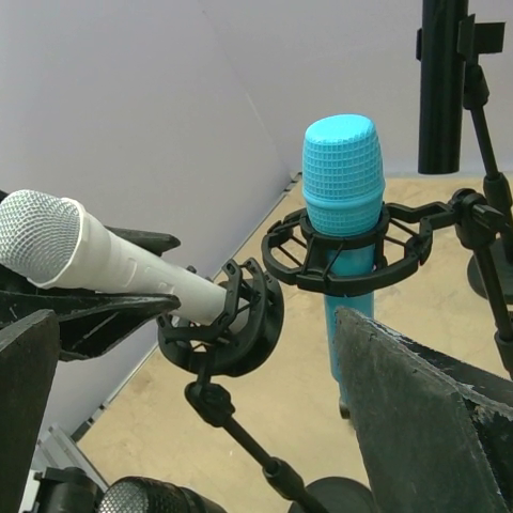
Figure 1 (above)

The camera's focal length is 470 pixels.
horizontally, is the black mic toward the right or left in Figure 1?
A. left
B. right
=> B
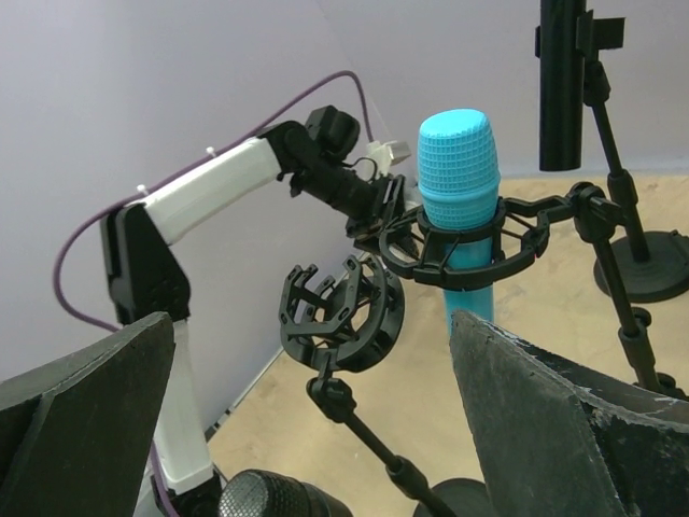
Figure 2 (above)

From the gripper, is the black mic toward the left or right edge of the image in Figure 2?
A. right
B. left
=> A
